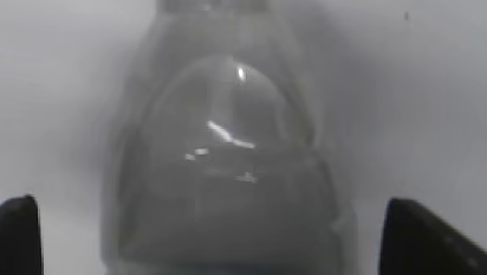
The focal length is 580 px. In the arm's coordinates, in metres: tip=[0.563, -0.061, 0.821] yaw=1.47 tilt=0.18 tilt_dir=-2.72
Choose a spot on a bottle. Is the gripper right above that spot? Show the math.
Bottle: pixel (226, 213)
Going straight down, the gripper lands at: (216, 178)
Gap right in the image ≈ 0.003 m
Gap up in the image ≈ -0.010 m
Image right, in the arm's axes = (cos(yaw), sin(yaw)) = (cos(1.47), sin(1.47)) = (0.101, 0.995)
Image up, in the arm's axes = (-sin(yaw), cos(yaw)) = (-0.995, 0.101)
Move = gap right · image right + gap up · image up = 0.003 · (0.101, 0.995) + (-0.010) · (-0.995, 0.101) = (0.010, 0.002) m
New position = tip + move = (0.563, -0.061) + (0.010, 0.002) = (0.573, -0.059) m
Distance to move = √(0.010² + 0.002²) = 0.010 m
Lined up (within 0.02 m)? 0.010 < 0.02, so yes
